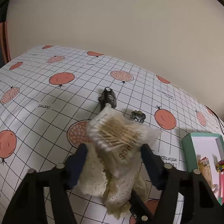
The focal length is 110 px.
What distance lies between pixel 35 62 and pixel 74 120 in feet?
1.066

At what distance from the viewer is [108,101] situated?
0.193 m

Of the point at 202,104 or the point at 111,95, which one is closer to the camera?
the point at 111,95

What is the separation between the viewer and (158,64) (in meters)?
0.363

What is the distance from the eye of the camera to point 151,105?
254 millimetres

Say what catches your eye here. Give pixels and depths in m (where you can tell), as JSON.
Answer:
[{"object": "cream lace cloth", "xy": [94, 174]}, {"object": "small black toy car", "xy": [108, 98], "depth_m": 0.195}]

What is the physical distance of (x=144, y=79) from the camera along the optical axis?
0.330 metres

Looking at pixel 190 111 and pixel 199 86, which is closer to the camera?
pixel 190 111

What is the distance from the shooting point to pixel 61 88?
230 millimetres

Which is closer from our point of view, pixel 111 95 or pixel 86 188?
pixel 86 188

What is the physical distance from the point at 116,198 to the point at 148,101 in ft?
0.758

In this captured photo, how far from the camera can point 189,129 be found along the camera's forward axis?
9.26 inches

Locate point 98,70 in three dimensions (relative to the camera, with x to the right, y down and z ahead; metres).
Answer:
(-0.042, -0.127, 0.305)

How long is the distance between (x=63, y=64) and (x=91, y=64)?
95mm

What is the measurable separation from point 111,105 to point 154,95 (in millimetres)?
162

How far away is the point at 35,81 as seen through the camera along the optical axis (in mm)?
231

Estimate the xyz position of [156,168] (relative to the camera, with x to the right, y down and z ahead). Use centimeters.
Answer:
(3.6, 4.5, 7.1)

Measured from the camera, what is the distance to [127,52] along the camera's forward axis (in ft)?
1.229
